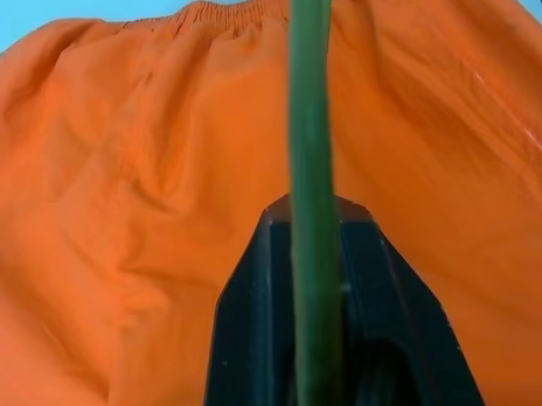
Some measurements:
**Question:** What's the camera's distance to the surface at (133, 205) in centimetres?
**Answer:** 20.7 centimetres

**Question:** Which one's nearer, the surface at (242, 146) or the surface at (42, 82)?
**Answer:** The surface at (242, 146)

**Question:** Give me the range from the camera to the surface at (443, 140). [centimetres]
**Answer:** 20.5 centimetres

**Question:** Which is more close to camera, the surface at (203, 139) or the surface at (95, 60)?
**Answer:** The surface at (203, 139)

**Question:** the depth at the surface at (158, 57) in centimetres?
**Answer:** 24.1 centimetres

